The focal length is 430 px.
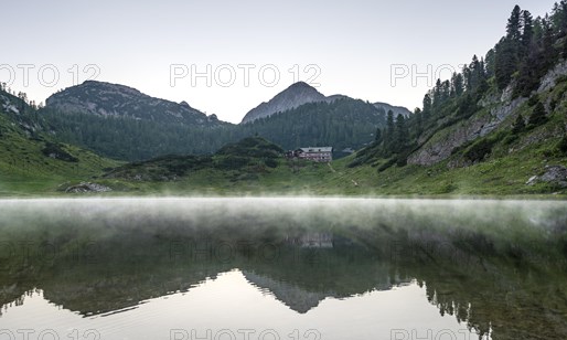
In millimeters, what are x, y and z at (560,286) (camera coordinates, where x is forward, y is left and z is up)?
(20016, -12948, -5439)

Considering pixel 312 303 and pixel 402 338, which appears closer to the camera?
pixel 402 338

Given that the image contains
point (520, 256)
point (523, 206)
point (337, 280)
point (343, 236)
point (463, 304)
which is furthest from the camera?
point (523, 206)

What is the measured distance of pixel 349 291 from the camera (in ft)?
69.3

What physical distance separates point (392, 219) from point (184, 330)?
45.8 metres

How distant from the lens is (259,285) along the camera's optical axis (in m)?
22.8

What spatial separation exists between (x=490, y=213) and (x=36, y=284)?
56.4m

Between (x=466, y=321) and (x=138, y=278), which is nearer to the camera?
(x=466, y=321)

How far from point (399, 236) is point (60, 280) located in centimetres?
2874

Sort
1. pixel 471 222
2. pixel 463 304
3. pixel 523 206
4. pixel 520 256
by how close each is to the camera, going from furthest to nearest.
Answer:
pixel 523 206 > pixel 471 222 > pixel 520 256 > pixel 463 304

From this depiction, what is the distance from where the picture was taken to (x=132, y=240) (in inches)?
1598

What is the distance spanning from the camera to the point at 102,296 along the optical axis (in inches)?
795

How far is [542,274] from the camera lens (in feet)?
74.5

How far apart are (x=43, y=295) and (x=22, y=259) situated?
1112 cm

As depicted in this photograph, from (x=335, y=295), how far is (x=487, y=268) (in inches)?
402

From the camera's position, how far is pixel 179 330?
15.5m

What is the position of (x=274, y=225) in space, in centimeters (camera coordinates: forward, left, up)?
(5333, 118, -700)

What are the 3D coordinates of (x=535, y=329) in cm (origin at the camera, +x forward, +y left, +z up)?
(1436, -845, -535)

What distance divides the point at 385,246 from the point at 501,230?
14946 millimetres

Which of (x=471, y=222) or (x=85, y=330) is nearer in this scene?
(x=85, y=330)

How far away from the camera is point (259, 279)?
23920 millimetres

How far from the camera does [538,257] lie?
27388mm

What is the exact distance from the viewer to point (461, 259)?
90.6ft
